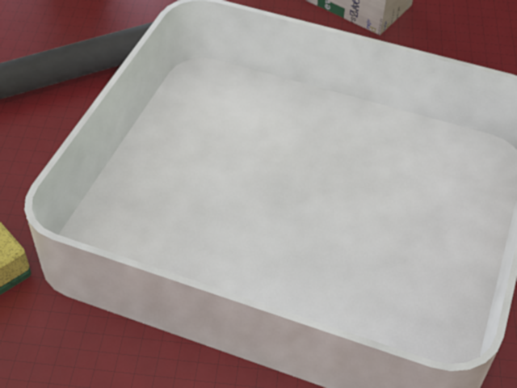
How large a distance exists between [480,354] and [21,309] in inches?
10.70

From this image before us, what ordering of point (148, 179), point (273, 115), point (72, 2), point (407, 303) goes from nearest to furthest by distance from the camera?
point (407, 303) < point (148, 179) < point (273, 115) < point (72, 2)

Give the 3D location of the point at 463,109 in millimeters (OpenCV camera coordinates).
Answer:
(146, -60, 595)

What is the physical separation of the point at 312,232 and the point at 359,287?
5.0 centimetres

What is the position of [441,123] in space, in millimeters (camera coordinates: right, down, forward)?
(133, -51, 608)

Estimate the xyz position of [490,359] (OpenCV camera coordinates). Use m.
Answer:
(0.118, 0.084, 0.425)

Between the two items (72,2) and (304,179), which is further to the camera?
(72,2)

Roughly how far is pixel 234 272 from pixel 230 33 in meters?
0.199

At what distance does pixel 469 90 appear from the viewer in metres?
0.581

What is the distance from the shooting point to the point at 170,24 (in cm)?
60.9

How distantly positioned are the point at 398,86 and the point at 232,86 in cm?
12.4

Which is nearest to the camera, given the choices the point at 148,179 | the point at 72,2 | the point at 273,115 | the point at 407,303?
the point at 407,303

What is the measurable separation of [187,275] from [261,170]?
3.92 inches

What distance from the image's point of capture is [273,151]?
58.6 centimetres

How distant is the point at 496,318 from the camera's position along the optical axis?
455mm

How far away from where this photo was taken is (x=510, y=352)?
49.0 cm

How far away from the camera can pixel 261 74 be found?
638mm

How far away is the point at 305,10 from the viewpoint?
696 mm

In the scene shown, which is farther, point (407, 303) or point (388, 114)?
point (388, 114)

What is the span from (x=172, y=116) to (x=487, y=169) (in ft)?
0.742

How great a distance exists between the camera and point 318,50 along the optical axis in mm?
605

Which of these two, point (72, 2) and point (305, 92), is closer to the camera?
point (305, 92)

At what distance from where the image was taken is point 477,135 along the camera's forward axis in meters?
0.601
